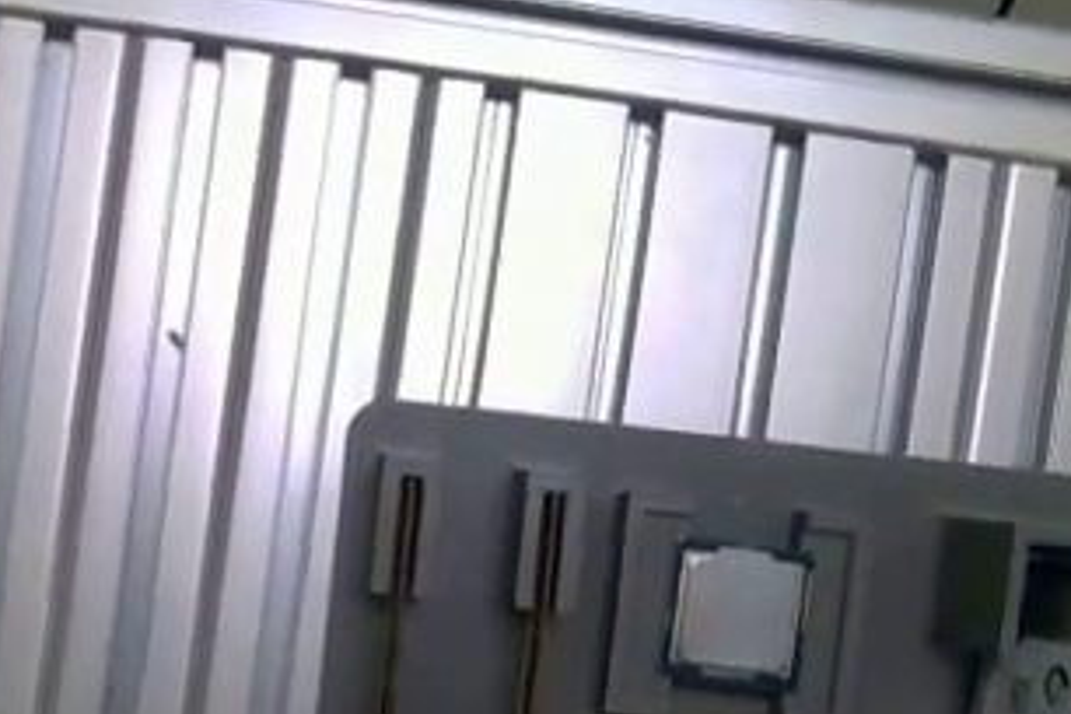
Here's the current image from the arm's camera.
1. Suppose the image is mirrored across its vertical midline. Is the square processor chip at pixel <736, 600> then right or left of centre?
left
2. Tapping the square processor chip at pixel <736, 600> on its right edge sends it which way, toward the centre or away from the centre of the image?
toward the centre
